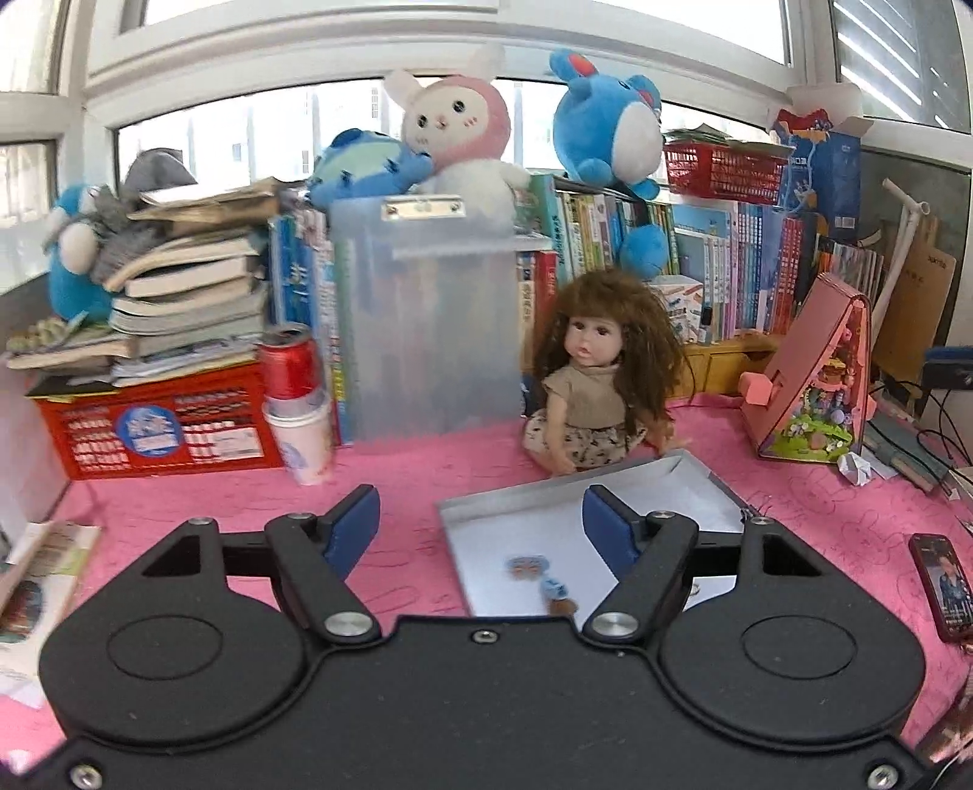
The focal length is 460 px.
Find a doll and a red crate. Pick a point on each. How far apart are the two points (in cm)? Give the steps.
Doll: at (609, 358), depth ~ 50.6 cm
Red crate: at (204, 420), depth ~ 48.8 cm
Offset in the image plane ~ 49.8 cm
Depth offset = 50.6 - 48.8 = 1.8 cm
Total distance = sqrt(offset in the image plane**2 + depth offset**2) = sqrt(49.8**2 + 1.8**2) = 49.8 cm
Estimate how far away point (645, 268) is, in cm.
58.7
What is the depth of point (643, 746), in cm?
3.6
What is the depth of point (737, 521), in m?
0.42
